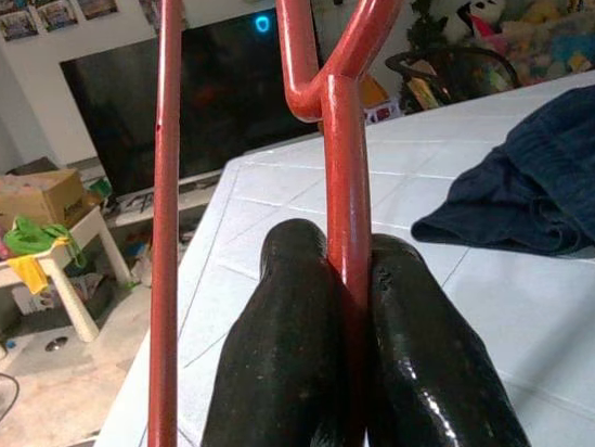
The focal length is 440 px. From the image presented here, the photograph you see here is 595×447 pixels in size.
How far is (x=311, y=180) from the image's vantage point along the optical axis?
1.753ft

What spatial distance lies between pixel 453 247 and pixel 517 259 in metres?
0.043

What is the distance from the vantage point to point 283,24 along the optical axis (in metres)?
0.095

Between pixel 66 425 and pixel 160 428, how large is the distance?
4.795ft

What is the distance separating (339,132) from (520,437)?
0.170ft

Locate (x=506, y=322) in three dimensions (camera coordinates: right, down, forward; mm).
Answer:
(109, 52, 225)

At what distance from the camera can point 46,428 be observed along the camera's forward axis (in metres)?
1.332

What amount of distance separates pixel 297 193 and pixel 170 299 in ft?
1.260

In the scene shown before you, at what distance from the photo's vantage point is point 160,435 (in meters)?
0.122

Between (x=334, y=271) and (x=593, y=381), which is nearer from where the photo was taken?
(x=334, y=271)

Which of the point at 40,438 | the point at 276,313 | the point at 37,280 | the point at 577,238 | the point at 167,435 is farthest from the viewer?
the point at 37,280

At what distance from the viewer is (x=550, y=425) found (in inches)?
6.58

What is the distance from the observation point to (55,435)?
1.291 meters

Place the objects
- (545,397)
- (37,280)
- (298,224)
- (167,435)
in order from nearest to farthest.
(298,224), (167,435), (545,397), (37,280)

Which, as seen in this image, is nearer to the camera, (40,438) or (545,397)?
(545,397)

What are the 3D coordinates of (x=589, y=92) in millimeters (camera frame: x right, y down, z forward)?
(240, -107, 352)

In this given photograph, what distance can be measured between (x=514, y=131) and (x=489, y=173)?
0.063 metres

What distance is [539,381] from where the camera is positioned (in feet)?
0.613

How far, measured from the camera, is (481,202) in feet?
1.079

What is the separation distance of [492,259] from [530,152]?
0.111 m

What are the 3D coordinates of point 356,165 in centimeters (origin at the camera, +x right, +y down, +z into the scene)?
(1.0, -1.0, 7.5)

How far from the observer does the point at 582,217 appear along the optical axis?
256 mm

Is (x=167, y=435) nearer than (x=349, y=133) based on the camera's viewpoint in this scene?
No
